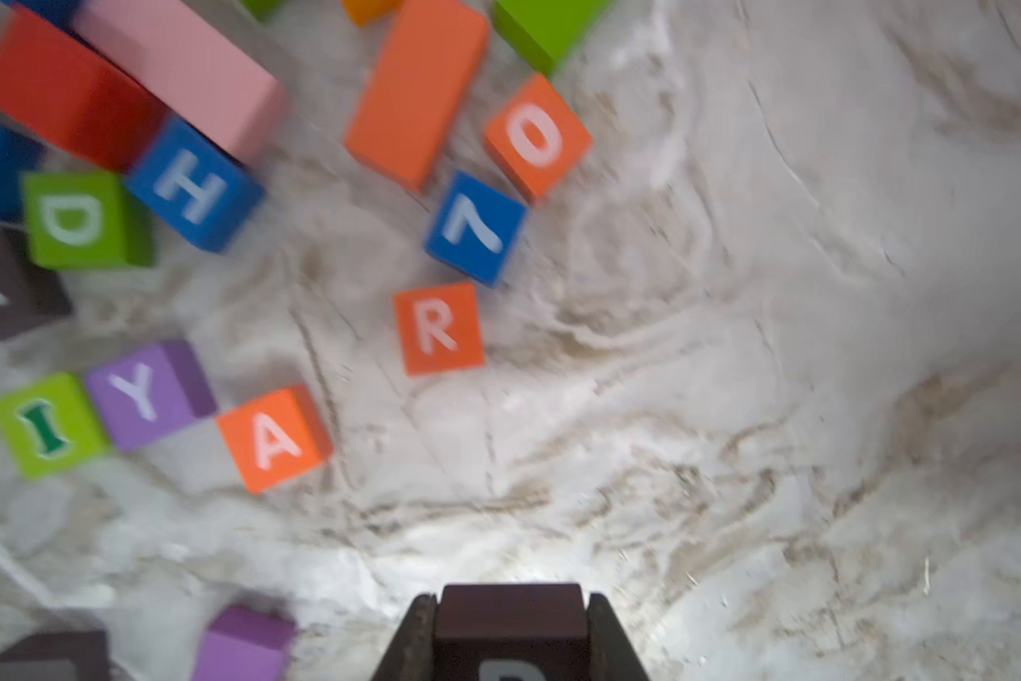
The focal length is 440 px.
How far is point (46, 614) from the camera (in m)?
0.173
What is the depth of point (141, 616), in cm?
17.6
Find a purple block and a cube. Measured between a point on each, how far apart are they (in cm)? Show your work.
Purple block: pixel (245, 645), depth ≈ 16.4 cm
Cube: pixel (479, 218), depth ≈ 15.7 cm
Gap in the image plane ≈ 17.2 cm
Depth gap = 16.4 - 15.7 = 0.7 cm
Straight-line distance = sqrt(gap in the image plane^2 + depth gap^2) = sqrt(17.2^2 + 0.7^2) = 17.2 cm
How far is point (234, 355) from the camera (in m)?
0.169
